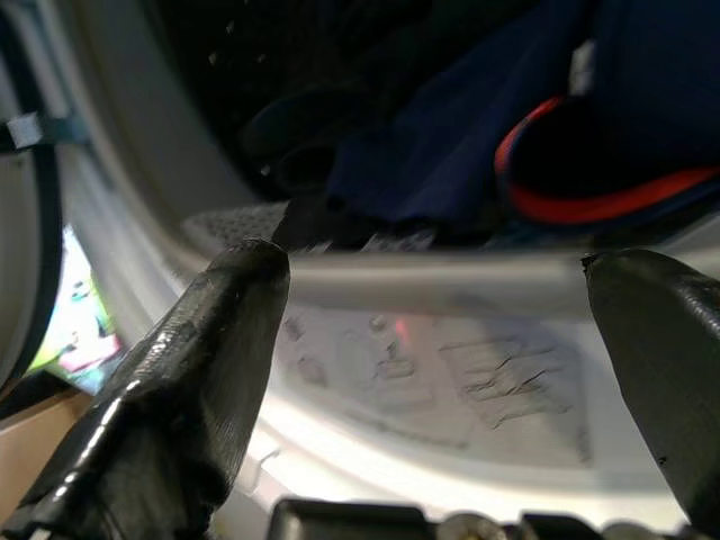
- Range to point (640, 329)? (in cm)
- 8.3 centimeters
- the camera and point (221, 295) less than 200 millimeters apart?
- yes
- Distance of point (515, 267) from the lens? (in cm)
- 13.3 centimeters
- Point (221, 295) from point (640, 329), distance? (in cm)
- 7.4 centimeters
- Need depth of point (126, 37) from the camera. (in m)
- 0.301 meters
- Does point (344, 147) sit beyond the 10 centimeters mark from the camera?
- yes
